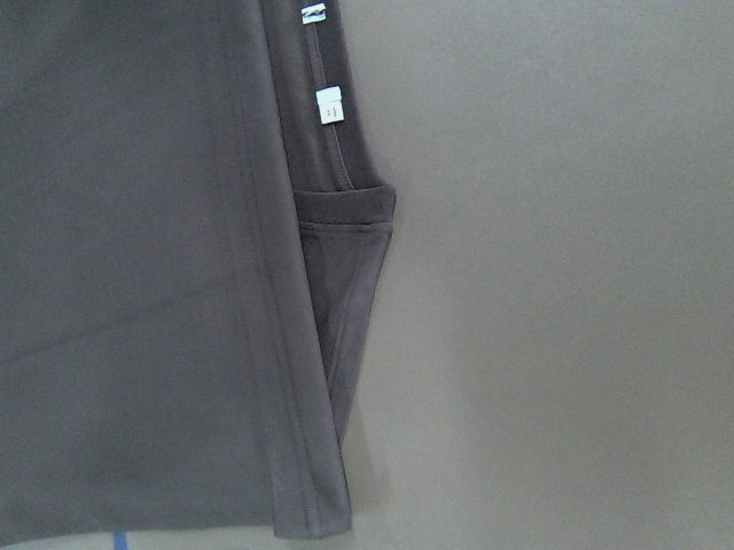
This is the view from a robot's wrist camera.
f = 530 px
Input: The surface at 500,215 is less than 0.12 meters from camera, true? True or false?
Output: False
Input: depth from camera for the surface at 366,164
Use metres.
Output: 0.277 meters
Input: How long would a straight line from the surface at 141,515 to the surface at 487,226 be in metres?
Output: 0.253 meters
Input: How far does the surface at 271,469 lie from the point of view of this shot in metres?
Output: 0.282 meters
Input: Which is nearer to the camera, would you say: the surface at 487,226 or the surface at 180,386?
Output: The surface at 487,226
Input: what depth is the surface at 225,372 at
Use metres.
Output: 0.295 meters
